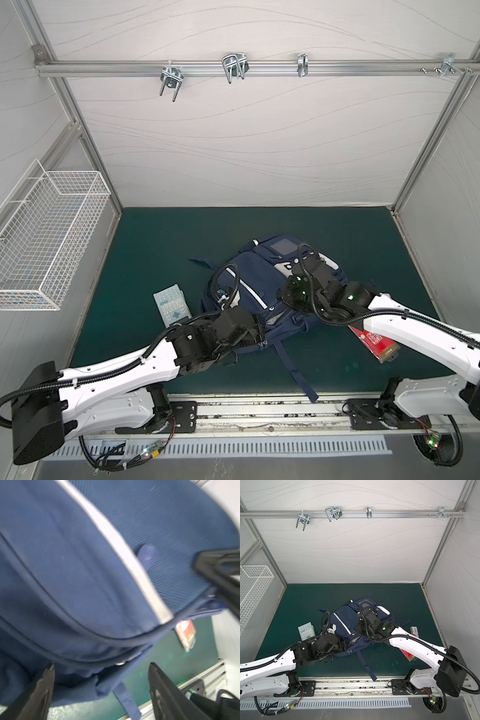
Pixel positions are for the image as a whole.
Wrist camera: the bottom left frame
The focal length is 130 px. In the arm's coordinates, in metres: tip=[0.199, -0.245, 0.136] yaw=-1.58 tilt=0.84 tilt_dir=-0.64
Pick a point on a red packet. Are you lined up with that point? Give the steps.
Red packet: at (186, 633)
Where the gripper would land if it went straight down: (52, 647)
Error right in the picture ≈ 0.372 m
Error up in the picture ≈ 0.000 m
Picture right, in the arm's axes = (cos(yaw), sin(yaw)) = (cos(-1.58), sin(-1.58)) = (-0.009, -1.000)
Picture up, in the arm's axes = (-sin(yaw), cos(yaw)) = (1.000, -0.009)
Move = error right × picture right + error up × picture up = 0.372 × (-0.009, -1.000) + 0.000 × (1.000, -0.009) = (-0.003, -0.372) m
Target = tip + move = (0.199, -0.245) + (-0.003, -0.372) = (0.196, -0.617) m
Distance to move = √((-0.003)² + (-0.372)²) = 0.372 m
Lined up (within 0.02 m)? 0.372 ≥ 0.02, so no
